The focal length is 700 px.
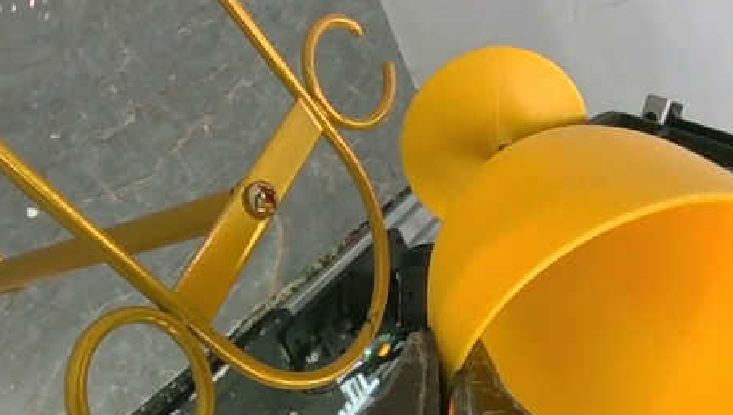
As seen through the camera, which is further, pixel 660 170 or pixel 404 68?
pixel 404 68

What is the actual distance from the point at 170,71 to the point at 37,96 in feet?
0.357

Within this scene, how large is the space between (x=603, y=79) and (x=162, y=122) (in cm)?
47.1

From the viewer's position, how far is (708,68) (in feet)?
2.282

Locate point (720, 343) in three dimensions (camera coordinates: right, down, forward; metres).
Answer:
(0.085, 0.032, 0.155)

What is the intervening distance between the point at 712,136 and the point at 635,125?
3.2 cm

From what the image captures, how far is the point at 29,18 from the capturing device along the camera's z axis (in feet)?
0.816

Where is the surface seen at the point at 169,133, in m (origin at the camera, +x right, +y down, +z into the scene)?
(-0.150, -0.056, 0.566)

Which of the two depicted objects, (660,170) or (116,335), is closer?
(660,170)

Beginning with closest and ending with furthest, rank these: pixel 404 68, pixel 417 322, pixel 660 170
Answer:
pixel 660 170, pixel 417 322, pixel 404 68

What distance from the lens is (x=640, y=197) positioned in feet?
0.347

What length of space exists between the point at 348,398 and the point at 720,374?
53.3 centimetres

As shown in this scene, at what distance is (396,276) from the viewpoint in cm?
61.6

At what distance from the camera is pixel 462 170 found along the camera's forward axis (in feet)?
0.881

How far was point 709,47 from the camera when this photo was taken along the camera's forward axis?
27.01 inches

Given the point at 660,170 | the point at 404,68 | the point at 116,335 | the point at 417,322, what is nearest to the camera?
the point at 660,170

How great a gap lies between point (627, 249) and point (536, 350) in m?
0.037

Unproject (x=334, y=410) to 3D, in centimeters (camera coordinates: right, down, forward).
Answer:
(-2.8, 18.8, 63.9)

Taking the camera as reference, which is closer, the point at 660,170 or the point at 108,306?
the point at 660,170

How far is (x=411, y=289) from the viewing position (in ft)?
1.926

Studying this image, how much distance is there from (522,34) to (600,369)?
2.212ft

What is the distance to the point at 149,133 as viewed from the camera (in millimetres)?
553

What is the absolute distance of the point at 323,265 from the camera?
67.3 cm
